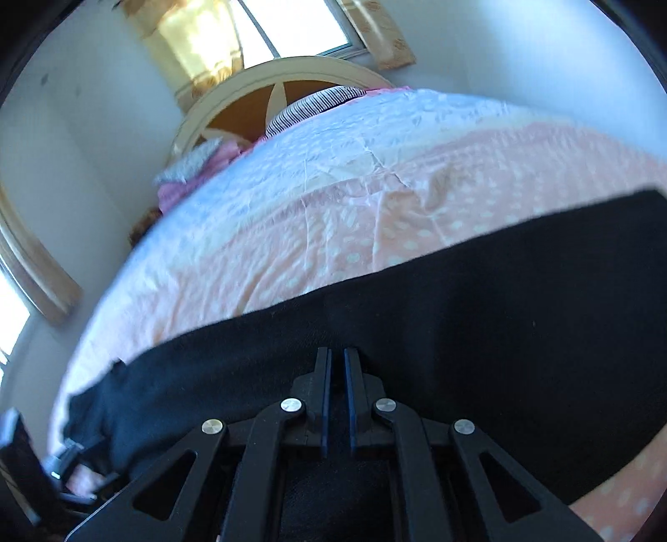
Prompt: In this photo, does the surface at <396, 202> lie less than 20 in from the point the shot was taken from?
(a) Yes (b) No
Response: (a)

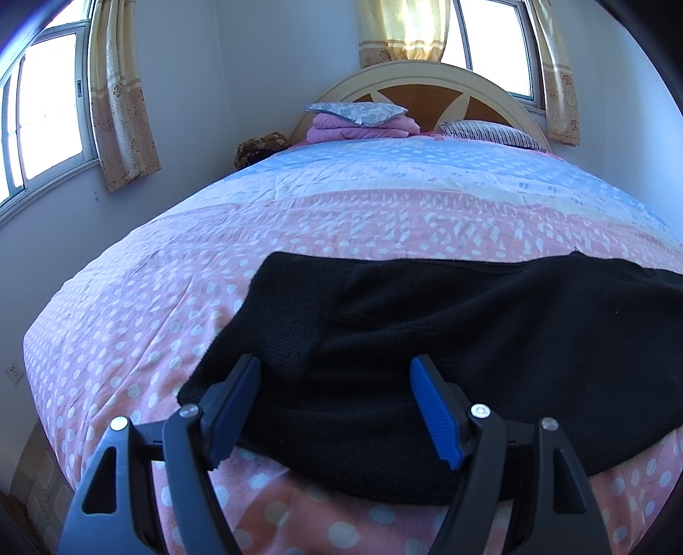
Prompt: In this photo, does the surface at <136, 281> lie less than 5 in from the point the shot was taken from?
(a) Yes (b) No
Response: (b)

